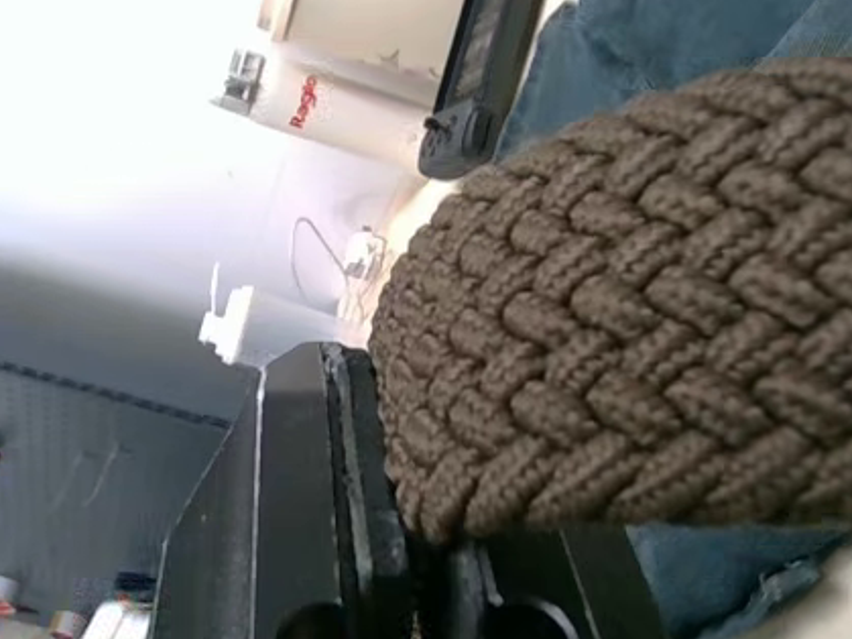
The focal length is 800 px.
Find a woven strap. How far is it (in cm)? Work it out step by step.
Position in the image: (700, 373)
Edges: (674, 90), (685, 521)
Span in pixels = sqrt((685 - 674)^2 + (521 - 90)^2) = 431 px
Actual span: about 3.2 cm
Depth = focal length * actual span / span in pixels = 800 * 3.2 / 431 = 5.9 cm
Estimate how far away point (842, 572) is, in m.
0.180
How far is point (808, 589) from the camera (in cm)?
18.8
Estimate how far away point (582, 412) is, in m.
0.057
